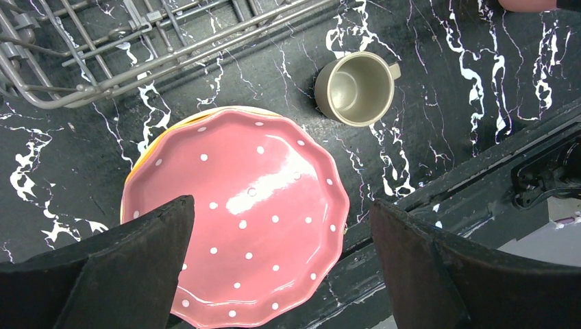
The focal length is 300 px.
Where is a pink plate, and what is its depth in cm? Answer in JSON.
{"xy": [240, 159], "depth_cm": 25.9}
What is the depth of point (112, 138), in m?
0.270
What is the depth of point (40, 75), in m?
0.196
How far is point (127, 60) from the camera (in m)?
0.259
